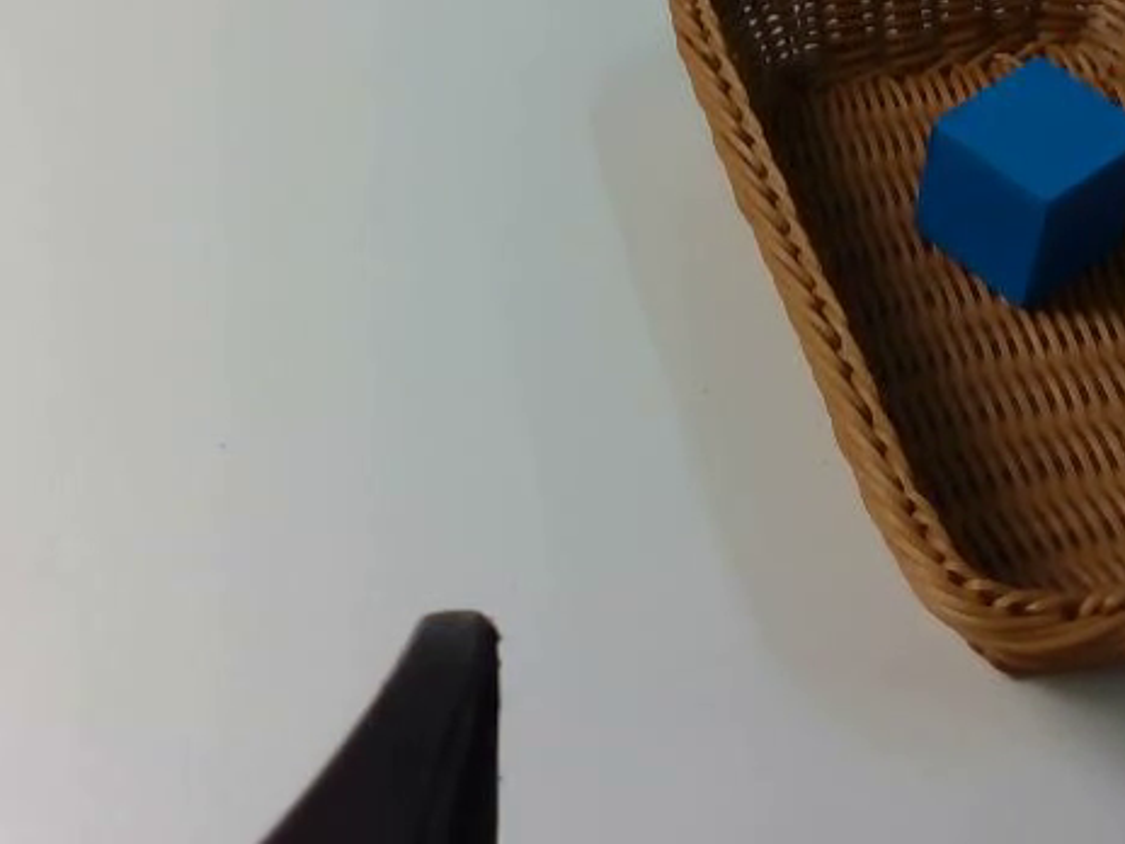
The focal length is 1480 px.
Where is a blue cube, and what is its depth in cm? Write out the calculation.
Pixel: (1036, 163)
Endpoints: (969, 267), (1091, 89)
Span in pixels = sqrt((1091 - 969)^2 + (267 - 89)^2) = 216 px
Physical span ≈ 6.9 cm
Depth = focal length * physical span / span in pixels = 1480 * 6.9 / 216 = 47.3 cm
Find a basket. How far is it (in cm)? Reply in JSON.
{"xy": [1097, 474], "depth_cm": 45.5}
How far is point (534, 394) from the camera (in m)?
0.497
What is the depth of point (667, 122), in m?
0.584
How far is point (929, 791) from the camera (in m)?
0.402
